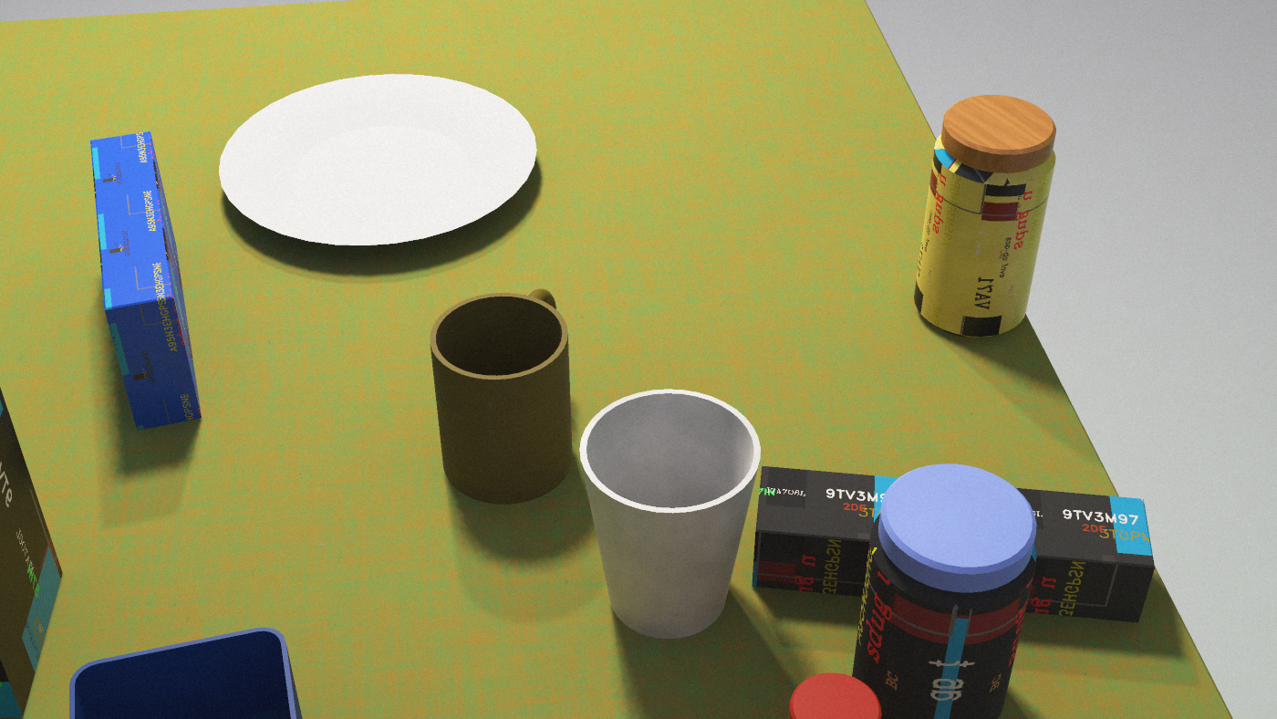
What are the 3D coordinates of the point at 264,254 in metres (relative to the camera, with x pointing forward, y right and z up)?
(1.014, -0.236, 0.066)

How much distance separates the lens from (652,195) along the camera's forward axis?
1.064 m

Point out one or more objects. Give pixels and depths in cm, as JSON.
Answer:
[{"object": "mug", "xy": [503, 414], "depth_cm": 80.3}, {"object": "box", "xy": [142, 282], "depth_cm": 85.0}]

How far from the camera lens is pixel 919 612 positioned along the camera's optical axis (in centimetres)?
66.7

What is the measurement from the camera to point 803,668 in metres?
0.760

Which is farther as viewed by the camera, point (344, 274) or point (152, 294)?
point (344, 274)

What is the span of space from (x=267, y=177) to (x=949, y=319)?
455 mm

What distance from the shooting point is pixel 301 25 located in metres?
1.245

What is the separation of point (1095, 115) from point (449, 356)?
1.963 meters

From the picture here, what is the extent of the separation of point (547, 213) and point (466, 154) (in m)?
0.086

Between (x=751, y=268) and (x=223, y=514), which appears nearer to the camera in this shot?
(x=223, y=514)

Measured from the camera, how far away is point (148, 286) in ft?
2.780

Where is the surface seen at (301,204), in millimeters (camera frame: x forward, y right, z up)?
(1048, -220, 101)

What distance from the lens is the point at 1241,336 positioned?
2.146m

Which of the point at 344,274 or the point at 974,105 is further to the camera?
the point at 344,274

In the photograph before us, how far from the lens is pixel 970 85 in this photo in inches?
104.35

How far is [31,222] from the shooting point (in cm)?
104.1

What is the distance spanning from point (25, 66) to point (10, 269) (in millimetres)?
261
